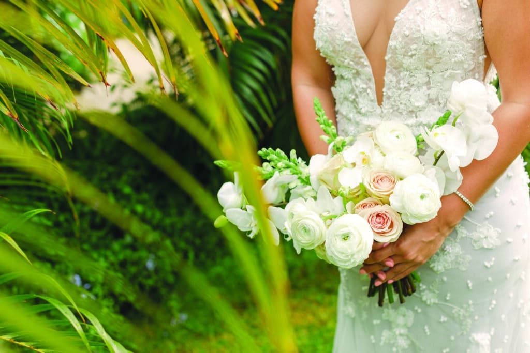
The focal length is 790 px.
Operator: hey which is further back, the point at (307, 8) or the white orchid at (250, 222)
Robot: The point at (307, 8) is more distant.
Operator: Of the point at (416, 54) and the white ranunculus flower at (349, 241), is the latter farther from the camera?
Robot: no
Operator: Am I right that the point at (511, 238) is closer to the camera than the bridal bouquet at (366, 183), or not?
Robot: no
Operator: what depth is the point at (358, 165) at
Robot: The point at (358, 165) sits about 1.28 meters away.
